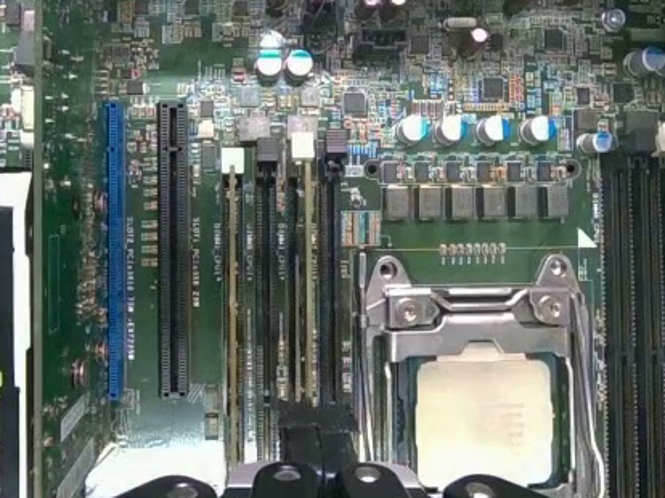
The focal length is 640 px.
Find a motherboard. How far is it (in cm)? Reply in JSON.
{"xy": [469, 82], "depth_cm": 20.8}
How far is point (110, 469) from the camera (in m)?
0.197
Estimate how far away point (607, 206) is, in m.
0.207
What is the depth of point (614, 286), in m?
0.203
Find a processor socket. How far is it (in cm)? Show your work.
Position in the image: (477, 410)
Opposite edges: (362, 384), (590, 382)
Span in the image = √((590 - 362)² + (384 - 382)²) = 228 px
Physical span ≈ 7.3 cm
Depth = focal length × physical span / span in the image = 640 × 7.3 / 228 = 20.5 cm
